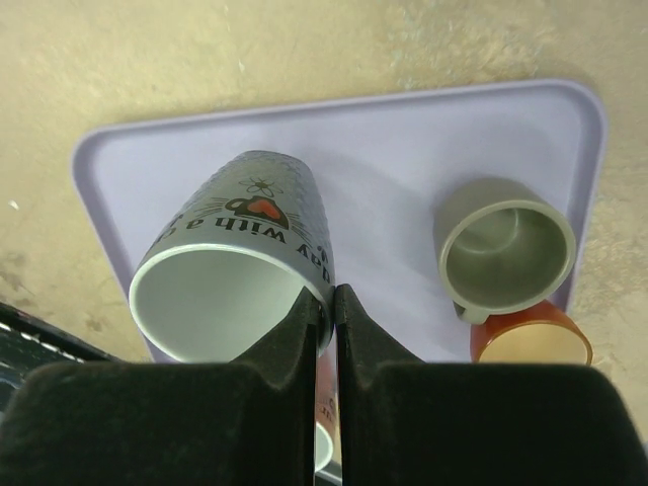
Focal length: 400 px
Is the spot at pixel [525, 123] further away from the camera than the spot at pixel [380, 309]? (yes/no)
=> no
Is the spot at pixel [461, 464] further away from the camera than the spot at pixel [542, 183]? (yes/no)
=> no
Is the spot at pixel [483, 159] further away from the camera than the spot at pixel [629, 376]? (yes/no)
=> no
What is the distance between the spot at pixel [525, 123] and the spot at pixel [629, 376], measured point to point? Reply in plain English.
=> The Euclidean distance from the spot at pixel [525, 123] to the spot at pixel [629, 376] measures 8.9 inches.
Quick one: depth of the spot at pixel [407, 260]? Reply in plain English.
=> Judging by eye, the spot at pixel [407, 260] is 10.5 inches from the camera.
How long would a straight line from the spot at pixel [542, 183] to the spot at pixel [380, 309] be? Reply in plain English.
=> Measured point to point, the spot at pixel [542, 183] and the spot at pixel [380, 309] are 5.2 inches apart.
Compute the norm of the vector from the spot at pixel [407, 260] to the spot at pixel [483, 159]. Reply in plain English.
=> The 3D distance between the spot at pixel [407, 260] and the spot at pixel [483, 159] comes to 3.1 inches.
